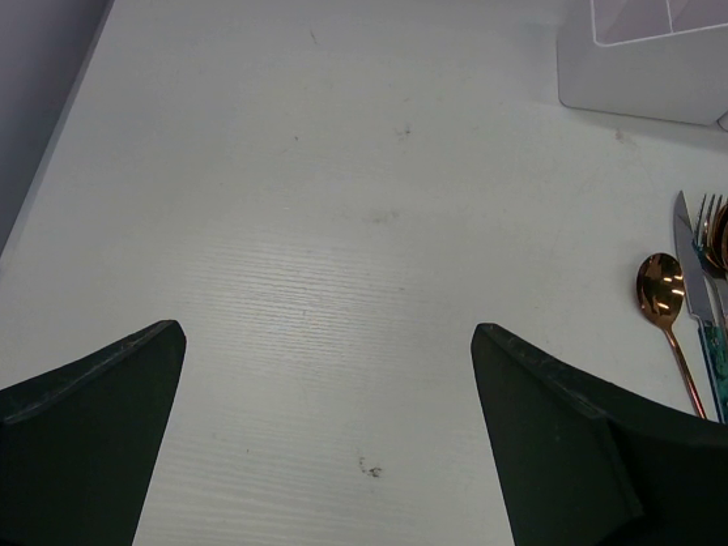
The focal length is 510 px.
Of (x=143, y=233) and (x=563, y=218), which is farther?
(x=563, y=218)

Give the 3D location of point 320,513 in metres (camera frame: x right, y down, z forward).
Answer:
(-0.027, 0.152, 0.319)

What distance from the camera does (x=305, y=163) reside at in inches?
16.38

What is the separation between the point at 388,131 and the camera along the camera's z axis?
43.4cm

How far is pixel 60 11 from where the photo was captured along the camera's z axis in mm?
467

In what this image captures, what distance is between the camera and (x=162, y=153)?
41.0 centimetres

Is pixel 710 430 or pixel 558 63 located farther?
pixel 558 63

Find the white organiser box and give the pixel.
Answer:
(665, 32)

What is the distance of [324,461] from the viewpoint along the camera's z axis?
0.331 metres

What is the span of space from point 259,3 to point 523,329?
38.3 centimetres

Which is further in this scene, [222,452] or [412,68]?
[412,68]

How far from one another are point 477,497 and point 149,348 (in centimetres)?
27.3

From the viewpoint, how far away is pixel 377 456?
33.5 cm

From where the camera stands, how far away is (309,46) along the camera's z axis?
464 mm

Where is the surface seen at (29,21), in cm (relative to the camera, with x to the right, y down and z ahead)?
(-29.2, -22.0, 43.0)

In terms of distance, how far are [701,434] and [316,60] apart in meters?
0.453

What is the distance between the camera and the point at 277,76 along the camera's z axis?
0.448 m

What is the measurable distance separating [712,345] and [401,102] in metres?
0.308
